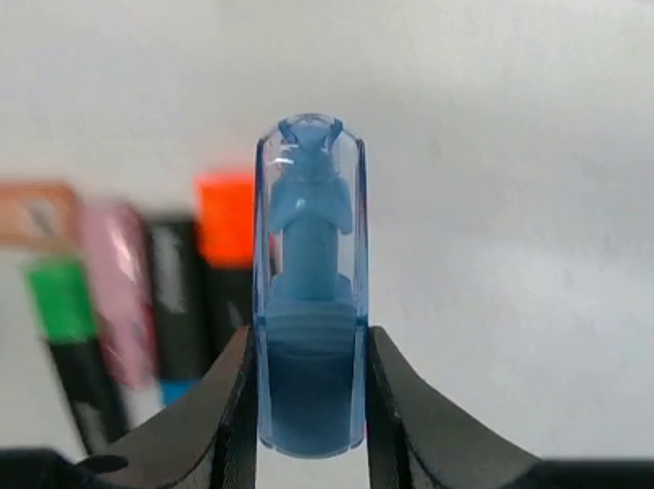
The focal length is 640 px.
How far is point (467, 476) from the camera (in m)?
0.069
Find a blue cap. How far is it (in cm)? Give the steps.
Pixel: (310, 170)
Edges: (255, 286), (365, 286)
Size in the image = 365 - 255 = 110 px
Real size ≈ 2.3 cm
Distance = focal length · real size / size in the image = 640 · 2.3 / 110 = 13.4 cm
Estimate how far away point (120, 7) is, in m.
0.249
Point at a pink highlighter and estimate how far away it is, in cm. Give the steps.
Pixel: (109, 221)
Edges: (107, 201), (129, 387)
Size in the image = √((129 - 107)² + (387 - 201)²) = 187 px
Real size ≈ 8.3 cm
Distance = focal length · real size / size in the image = 640 · 8.3 / 187 = 28.4 cm
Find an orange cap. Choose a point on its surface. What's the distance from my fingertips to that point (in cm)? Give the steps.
Where the fingertips would meet: pixel (315, 328), depth ≈ 14.9 cm
Orange cap: pixel (223, 192), depth ≈ 25.1 cm
Ahead = object depth - fingertip depth = 25.1 - 14.9 = 10.2 cm
Right of the fingertips ≈ -3.7 cm
Down from the fingertips ≈ -4.1 cm
Total distance = √(ahead² + right² + down²) = √(10.2² + (-3.7)² + (-4.1)²) = 11.6 cm
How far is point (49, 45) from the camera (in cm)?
25.6
